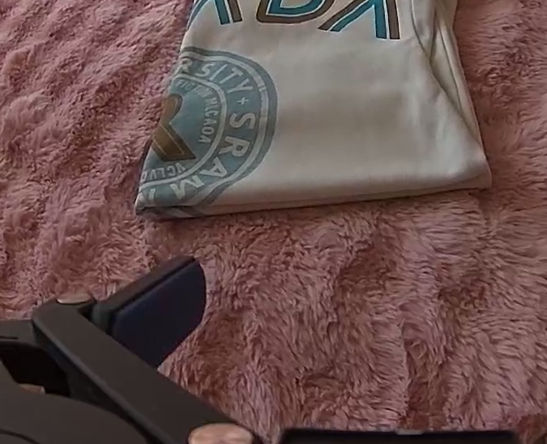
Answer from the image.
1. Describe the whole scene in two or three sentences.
A fluffy pink blanket or rug fills the background. A neatly folded white garment with blue and brown lettering and a round emblem lies near the top. Part of a dark gripper reaches in from the lower left.
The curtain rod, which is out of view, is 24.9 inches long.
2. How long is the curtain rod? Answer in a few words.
24.9 inches
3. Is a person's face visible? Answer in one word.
No
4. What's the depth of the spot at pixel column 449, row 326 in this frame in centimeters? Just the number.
31.7
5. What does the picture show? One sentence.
A folded white garment with blue and brown printing lies on a fluffy pink surface, with a dark gripper in the foreground.
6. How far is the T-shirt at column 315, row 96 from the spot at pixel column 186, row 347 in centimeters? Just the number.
20.6
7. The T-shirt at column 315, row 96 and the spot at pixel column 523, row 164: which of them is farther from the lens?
T-shirt at column 315, row 96
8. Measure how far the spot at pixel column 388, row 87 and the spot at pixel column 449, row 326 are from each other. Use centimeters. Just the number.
19.2
